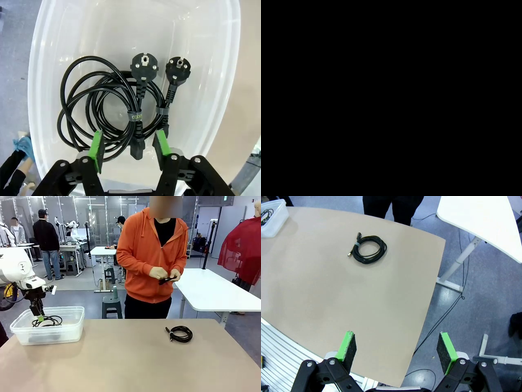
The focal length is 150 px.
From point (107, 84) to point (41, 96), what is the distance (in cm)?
8.8

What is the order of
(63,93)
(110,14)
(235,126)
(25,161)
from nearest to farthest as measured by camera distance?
(63,93) → (110,14) → (235,126) → (25,161)

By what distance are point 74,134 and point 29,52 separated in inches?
48.34

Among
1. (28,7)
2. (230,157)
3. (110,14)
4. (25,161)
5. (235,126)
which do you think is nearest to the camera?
(110,14)

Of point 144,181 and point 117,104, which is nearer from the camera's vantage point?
point 117,104

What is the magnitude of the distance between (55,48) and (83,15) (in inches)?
2.93

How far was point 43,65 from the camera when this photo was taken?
137 millimetres

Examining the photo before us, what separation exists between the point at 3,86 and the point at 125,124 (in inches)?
59.80

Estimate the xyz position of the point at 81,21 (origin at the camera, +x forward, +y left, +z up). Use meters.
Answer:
(0.187, 0.071, 0.116)

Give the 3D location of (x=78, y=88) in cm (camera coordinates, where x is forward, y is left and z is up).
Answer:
(22.1, 8.0, 1.9)

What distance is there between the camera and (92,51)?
0.218 m

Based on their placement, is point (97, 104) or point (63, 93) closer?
point (63, 93)

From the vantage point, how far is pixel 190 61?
8.75 inches

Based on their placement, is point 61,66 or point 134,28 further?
point 134,28

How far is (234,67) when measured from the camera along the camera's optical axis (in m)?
0.134

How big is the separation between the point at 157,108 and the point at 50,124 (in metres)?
0.160

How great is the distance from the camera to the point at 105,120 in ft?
0.792

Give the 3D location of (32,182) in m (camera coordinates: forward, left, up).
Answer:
(1.427, 1.279, -1.071)

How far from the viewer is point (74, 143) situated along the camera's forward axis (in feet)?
0.659

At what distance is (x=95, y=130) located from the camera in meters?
0.235

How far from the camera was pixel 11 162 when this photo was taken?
0.943m

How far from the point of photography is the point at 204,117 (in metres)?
0.170

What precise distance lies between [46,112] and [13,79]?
136.9 centimetres
